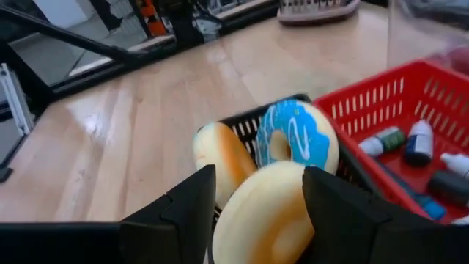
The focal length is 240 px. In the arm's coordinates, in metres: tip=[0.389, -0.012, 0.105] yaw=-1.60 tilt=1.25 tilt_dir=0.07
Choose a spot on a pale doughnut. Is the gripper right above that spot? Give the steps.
Pale doughnut: pixel (261, 211)
Where the gripper would land: (270, 205)
Error right in the picture ≈ -0.005 m
Error up in the picture ≈ -0.001 m
Picture right, in the arm's axes = (cos(yaw), sin(yaw)) = (cos(-1.60), sin(-1.60)) = (-0.029, -1.000)
Picture up, in the arm's axes = (-sin(yaw), cos(yaw)) = (1.000, -0.029)
Move = error right × picture right + error up × picture up = -0.005 × (-0.029, -1.000) + (-0.001) × (1.000, -0.029) = (-0.001, 0.005) m
Target = tip + move = (0.389, -0.012) + (-0.001, 0.005) = (0.388, -0.007) m
Distance to move = √((-0.001)² + 0.005²) = 0.005 m
Lined up (within 0.02 m)? 0.005 < 0.02, so yes
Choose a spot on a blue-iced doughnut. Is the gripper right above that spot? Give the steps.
Blue-iced doughnut: pixel (294, 143)
Where the gripper would land: (270, 205)
Error right in the picture ≈ 0.022 m
Error up in the picture ≈ 0.062 m
Picture right, in the arm's axes = (cos(yaw), sin(yaw)) = (cos(-1.60), sin(-1.60)) = (-0.029, -1.000)
Picture up, in the arm's axes = (-sin(yaw), cos(yaw)) = (1.000, -0.029)
Move = error right × picture right + error up × picture up = 0.022 × (-0.029, -1.000) + 0.062 × (1.000, -0.029) = (0.061, -0.024) m
Target = tip + move = (0.389, -0.012) + (0.061, -0.024) = (0.450, -0.036) m
Distance to move = √(0.061² + (-0.024)²) = 0.066 m
Lined up (within 0.02 m)? 0.066 ≥ 0.02, so no
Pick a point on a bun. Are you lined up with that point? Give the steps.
Bun: pixel (222, 159)
Where the gripper would land: (270, 205)
Error right in the picture ≈ -0.033 m
Error up in the picture ≈ 0.053 m
Picture right, in the arm's axes = (cos(yaw), sin(yaw)) = (cos(-1.60), sin(-1.60)) = (-0.029, -1.000)
Picture up, in the arm's axes = (-sin(yaw), cos(yaw)) = (1.000, -0.029)
Move = error right × picture right + error up × picture up = -0.033 × (-0.029, -1.000) + 0.053 × (1.000, -0.029) = (0.054, 0.031) m
Target = tip + move = (0.389, -0.012) + (0.054, 0.031) = (0.443, 0.019) m
Distance to move = √(0.054² + 0.031²) = 0.062 m
Lined up (within 0.02 m)? 0.062 ≥ 0.02, so no
